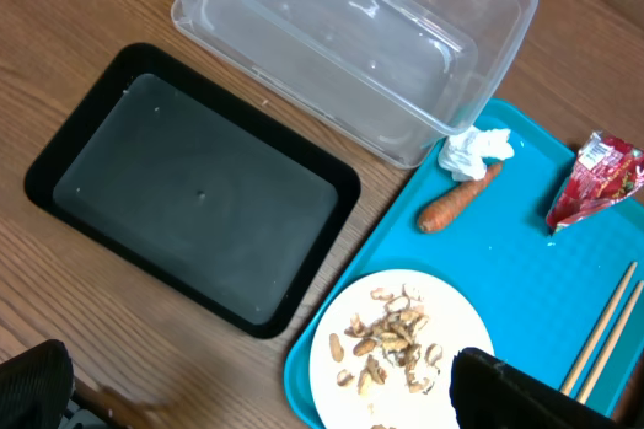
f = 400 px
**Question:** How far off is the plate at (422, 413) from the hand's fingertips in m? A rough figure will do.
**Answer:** 0.36

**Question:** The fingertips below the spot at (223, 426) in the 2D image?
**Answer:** no

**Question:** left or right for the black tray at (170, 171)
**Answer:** left

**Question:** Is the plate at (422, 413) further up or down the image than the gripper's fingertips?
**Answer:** down

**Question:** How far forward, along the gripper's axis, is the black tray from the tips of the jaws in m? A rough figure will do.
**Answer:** 0.31

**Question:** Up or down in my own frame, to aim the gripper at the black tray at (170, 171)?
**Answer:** down

